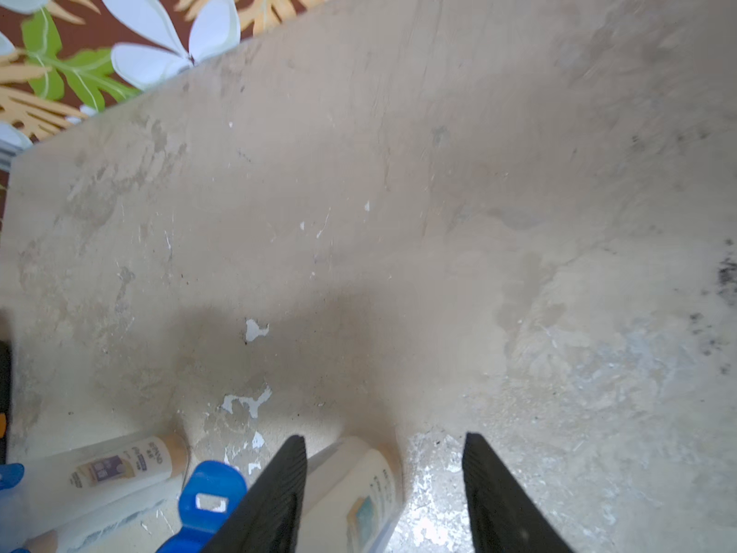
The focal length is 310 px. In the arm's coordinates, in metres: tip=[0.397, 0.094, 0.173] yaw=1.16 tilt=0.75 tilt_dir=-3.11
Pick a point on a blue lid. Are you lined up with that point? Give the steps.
Blue lid: pixel (216, 479)
Going straight down, the gripper lands at: (458, 386)
Gap right in the image: about -0.078 m
Gap up in the image: about -0.021 m
Image right, in the arm's axes = (cos(yaw), sin(yaw)) = (cos(1.16), sin(1.16)) = (0.399, 0.917)
Image up, in the arm's axes = (-sin(yaw), cos(yaw)) = (-0.917, 0.399)
Move = gap right * image right + gap up * image up = -0.078 * (0.399, 0.917) + (-0.021) * (-0.917, 0.399) = (-0.012, -0.080) m
Target = tip + move = (0.397, 0.094) + (-0.012, -0.080) = (0.385, 0.014) m
Length of the move = sqrt((-0.012)^2 + (-0.080)^2) = 0.081 m
Lined up (within 0.02 m)? 0.081 >= 0.02, so no
